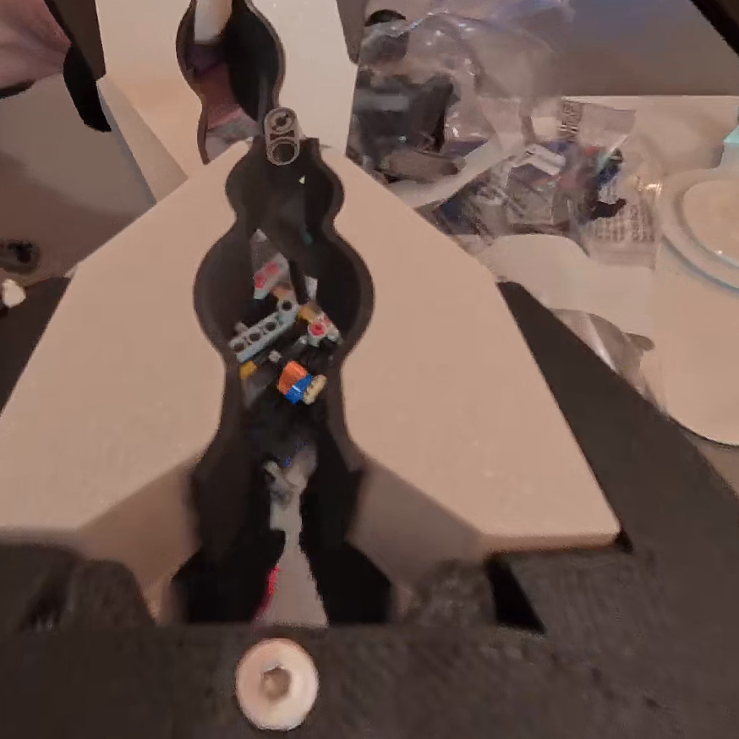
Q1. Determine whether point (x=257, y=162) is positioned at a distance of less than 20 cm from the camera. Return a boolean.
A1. True

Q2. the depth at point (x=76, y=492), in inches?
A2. 2.7 in.

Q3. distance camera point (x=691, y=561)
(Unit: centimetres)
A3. 7.1 cm.

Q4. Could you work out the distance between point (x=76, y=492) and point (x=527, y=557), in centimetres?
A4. 4.3 cm.

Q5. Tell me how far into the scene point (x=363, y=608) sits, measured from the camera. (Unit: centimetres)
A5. 26.5 cm.

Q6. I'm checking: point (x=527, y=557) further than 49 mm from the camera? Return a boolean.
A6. True

